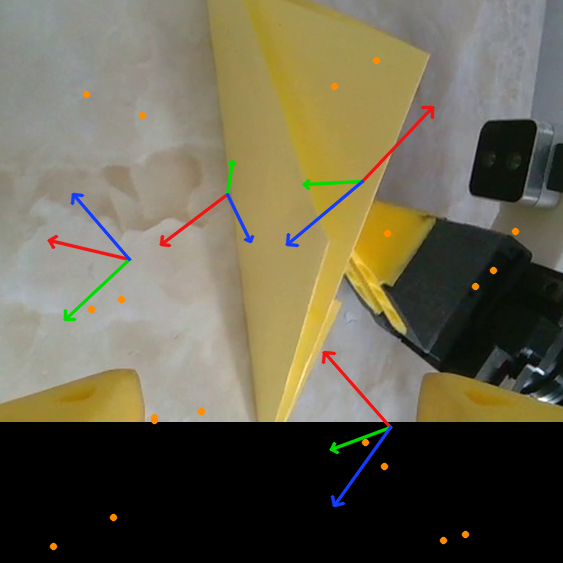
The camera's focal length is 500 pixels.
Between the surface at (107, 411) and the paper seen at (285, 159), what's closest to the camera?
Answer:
The closer one is the surface at (107, 411).
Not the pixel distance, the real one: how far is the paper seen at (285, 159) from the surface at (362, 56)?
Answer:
About 4.0 cm, straight-line.
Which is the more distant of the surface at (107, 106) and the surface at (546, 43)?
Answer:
The more distant is the surface at (546, 43).
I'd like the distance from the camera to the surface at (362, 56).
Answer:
It's about 15.6 cm away.
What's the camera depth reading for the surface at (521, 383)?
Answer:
Around 20.4 cm.
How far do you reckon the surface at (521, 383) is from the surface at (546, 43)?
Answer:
Best guess: 63.3 cm.
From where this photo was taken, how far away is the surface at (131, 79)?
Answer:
Estimated at 15.0 cm.
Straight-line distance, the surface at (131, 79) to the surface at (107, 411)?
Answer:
I'd say 10.3 cm.
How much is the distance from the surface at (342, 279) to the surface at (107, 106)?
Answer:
About 16.9 cm, straight-line.
